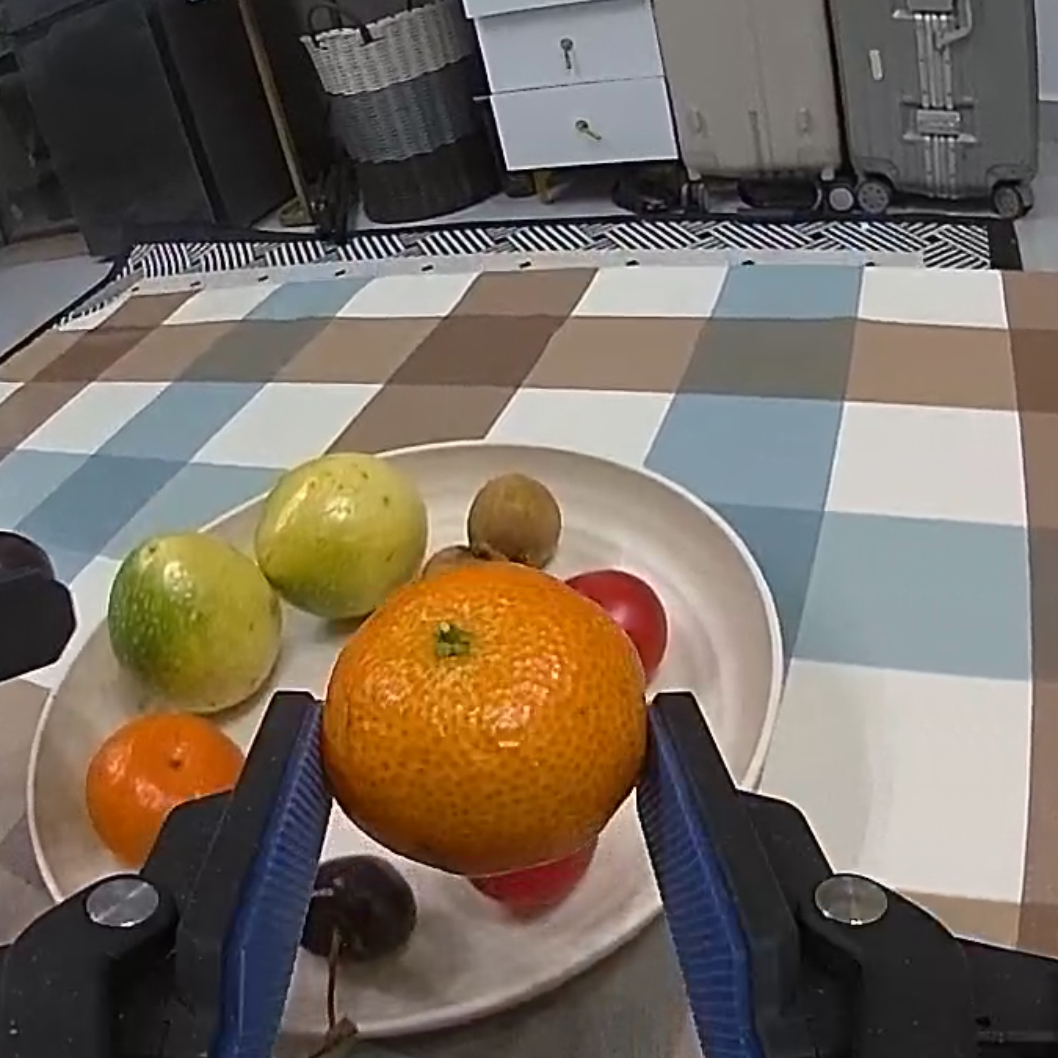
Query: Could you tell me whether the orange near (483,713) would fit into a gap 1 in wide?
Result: No.
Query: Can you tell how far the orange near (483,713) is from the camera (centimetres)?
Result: I'd estimate 10.7 cm.
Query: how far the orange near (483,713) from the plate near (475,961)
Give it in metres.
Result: About 0.110 m.
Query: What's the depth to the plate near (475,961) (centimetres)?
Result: Maybe 18.8 cm.
